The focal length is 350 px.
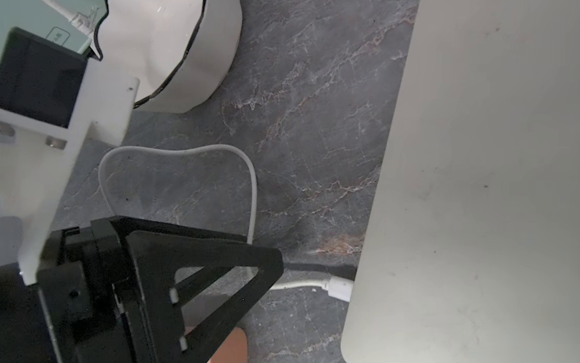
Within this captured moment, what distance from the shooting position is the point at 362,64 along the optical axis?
0.21 meters

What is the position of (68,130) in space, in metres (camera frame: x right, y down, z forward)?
(-0.086, -0.018, 0.157)

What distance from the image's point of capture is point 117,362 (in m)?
0.14

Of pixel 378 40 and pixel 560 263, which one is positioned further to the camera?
pixel 378 40

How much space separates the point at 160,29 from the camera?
345 millimetres

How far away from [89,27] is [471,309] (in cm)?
36.6

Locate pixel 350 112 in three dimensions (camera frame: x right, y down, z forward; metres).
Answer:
(0.039, -0.039, 0.215)

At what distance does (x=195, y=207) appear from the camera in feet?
0.95

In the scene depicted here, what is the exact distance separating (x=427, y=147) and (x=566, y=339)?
0.320 feet

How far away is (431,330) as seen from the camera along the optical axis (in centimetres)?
15.0

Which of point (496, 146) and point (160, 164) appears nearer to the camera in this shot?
point (496, 146)

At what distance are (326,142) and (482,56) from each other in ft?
0.33

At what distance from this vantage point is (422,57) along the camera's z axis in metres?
0.18

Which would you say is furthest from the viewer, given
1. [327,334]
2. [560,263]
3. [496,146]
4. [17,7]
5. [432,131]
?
[17,7]

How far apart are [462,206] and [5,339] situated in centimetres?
18.9

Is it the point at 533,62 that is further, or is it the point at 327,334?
the point at 327,334

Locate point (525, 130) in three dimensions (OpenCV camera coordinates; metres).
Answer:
(0.104, -0.021, 0.140)

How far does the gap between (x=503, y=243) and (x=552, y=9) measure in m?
0.10

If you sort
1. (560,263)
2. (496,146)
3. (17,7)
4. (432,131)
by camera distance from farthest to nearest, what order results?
(17,7) → (432,131) → (496,146) → (560,263)

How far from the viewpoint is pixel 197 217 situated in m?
0.29

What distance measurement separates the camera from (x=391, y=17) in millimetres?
208

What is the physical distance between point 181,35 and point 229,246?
21.5 centimetres

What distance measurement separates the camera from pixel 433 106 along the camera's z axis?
169 mm
